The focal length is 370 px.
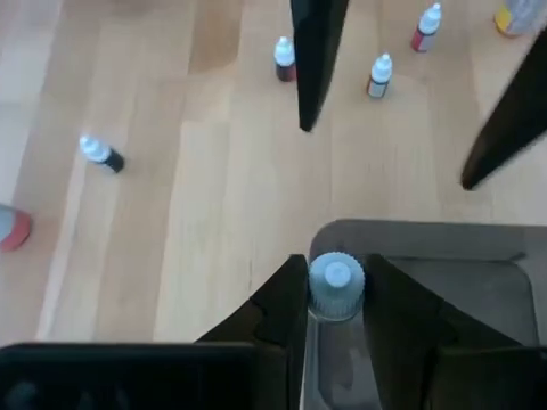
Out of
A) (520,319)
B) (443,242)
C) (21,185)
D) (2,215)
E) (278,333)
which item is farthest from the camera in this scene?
(21,185)

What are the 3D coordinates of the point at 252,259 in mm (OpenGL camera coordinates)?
(-17, -46, -313)

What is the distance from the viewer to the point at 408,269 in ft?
0.98

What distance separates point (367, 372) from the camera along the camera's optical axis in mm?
278

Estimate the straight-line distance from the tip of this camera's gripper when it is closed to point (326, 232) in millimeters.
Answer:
127

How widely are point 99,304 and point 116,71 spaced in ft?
0.74

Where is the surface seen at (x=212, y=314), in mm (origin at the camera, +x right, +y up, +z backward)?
(-49, -89, -301)

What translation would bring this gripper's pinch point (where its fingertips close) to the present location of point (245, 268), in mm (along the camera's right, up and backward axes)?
(-41, -33, -203)

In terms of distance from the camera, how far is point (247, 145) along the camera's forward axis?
13.56 inches

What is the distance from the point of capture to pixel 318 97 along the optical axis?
127 mm

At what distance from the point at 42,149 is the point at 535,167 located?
17.87 inches

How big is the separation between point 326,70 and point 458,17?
0.34 metres

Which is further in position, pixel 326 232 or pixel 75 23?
pixel 75 23

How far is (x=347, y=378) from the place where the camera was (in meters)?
0.28

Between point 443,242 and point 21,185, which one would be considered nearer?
point 443,242

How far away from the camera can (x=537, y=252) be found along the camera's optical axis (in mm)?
255

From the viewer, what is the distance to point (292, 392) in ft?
0.19

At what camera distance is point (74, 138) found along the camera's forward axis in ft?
1.17

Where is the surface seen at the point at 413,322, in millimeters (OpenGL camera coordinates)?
(25, -21, -64)

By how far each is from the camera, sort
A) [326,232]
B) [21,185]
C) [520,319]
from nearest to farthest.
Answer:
[326,232] → [520,319] → [21,185]

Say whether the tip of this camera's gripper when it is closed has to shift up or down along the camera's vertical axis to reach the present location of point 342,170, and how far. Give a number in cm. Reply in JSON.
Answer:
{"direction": "up", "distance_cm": 5.2}

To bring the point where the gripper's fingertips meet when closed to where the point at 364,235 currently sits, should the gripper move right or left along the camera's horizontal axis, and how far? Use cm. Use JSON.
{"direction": "right", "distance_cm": 4.4}

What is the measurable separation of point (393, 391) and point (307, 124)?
0.10m

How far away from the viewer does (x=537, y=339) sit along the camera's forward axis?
27.5cm

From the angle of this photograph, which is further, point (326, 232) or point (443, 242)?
point (443, 242)

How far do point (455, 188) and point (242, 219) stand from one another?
0.19 meters

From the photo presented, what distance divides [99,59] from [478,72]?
0.38 m
